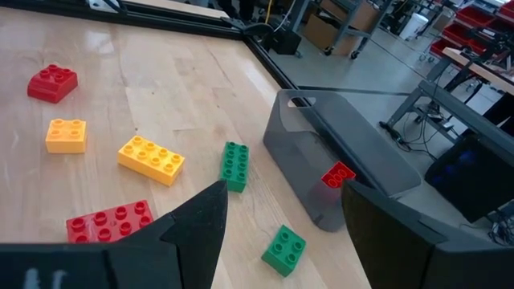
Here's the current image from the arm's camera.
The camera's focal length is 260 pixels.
Q: If the green studded plastic brick located at x=283, y=254 and the yellow brick located at x=143, y=156 were swept rightward together in the camera's view, which of the yellow brick located at x=143, y=156 or the green studded plastic brick located at x=283, y=254 would be at the back, liable to be bumped from behind? Format: JSON
A: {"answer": "the yellow brick"}
Q: Suppose the red block located at x=108, y=225 stays put and the green studded plastic brick located at x=283, y=254 is blown away from it. Would the green studded plastic brick located at x=283, y=254 drift to the right in the photo? Format: JSON
A: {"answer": "yes"}
